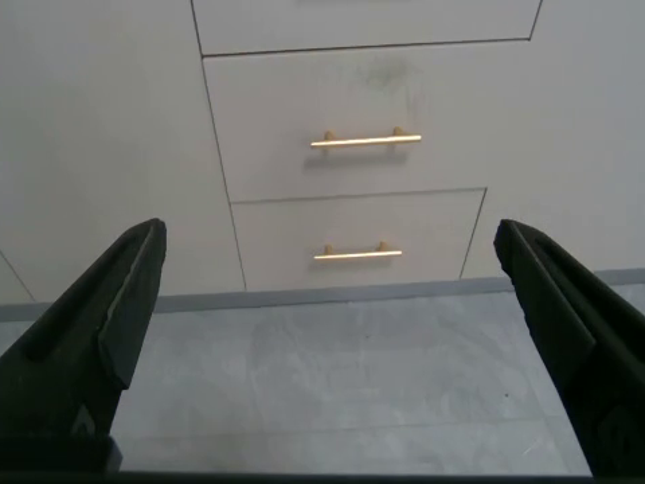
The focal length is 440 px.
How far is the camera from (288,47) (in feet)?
1.684

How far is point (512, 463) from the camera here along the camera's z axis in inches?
26.68

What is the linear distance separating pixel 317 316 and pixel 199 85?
478mm

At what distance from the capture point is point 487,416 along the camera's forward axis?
720 millimetres

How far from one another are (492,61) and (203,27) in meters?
0.349

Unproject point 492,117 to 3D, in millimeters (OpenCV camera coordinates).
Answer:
(229, -169, 608)

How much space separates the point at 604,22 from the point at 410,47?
22.7 cm

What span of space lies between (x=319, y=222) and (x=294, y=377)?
0.891ft

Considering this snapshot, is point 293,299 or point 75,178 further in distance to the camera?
point 293,299

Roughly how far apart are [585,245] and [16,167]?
0.946 metres

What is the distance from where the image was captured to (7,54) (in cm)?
48.7

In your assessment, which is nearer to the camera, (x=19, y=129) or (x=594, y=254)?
(x=19, y=129)

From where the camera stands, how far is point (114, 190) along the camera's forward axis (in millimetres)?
636

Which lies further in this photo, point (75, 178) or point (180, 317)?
point (180, 317)

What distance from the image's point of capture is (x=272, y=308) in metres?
0.863

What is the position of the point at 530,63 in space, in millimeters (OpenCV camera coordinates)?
(258, -222, 558)

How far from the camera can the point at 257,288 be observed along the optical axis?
32.26 inches

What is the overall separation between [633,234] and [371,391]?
1.816 feet

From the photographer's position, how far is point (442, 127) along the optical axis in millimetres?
610

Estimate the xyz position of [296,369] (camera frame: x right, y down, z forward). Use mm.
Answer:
(-48, 223, 771)

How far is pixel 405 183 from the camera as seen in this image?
0.676 meters
